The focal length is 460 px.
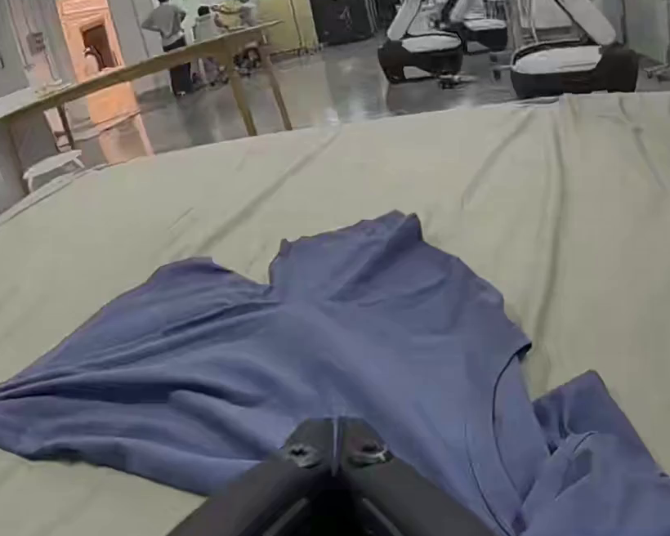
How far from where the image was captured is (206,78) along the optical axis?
6620 mm

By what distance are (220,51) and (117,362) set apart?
1.780 m

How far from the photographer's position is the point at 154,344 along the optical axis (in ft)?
1.469

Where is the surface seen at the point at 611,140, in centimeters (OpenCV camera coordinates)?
(46.6, -20.5, 66.8)

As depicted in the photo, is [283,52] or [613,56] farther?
[283,52]

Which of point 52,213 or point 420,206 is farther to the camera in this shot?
point 52,213

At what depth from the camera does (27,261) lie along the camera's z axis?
2.520 ft

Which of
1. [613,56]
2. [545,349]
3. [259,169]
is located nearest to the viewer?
[545,349]

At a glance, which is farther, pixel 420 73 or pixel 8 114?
pixel 420 73

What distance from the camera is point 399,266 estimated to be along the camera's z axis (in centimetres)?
47.3

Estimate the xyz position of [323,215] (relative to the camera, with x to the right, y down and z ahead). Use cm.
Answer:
(-1.6, -7.4, 65.1)

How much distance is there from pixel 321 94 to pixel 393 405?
429.2 cm

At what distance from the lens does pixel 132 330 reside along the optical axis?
1.558ft

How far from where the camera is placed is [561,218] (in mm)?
505

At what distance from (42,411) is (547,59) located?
8.314 ft

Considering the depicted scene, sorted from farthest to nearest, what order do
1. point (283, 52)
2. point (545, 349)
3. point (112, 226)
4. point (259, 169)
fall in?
point (283, 52), point (259, 169), point (112, 226), point (545, 349)

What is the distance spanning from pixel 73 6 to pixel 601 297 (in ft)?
27.990

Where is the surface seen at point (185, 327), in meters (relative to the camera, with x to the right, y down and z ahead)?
(-0.155, 0.063, 0.467)

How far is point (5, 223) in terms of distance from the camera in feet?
3.538

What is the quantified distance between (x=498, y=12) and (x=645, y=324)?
5.280 meters

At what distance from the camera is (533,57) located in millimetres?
2165

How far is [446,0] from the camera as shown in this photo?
14.056 ft

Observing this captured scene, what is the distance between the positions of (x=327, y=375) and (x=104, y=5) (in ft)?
26.456
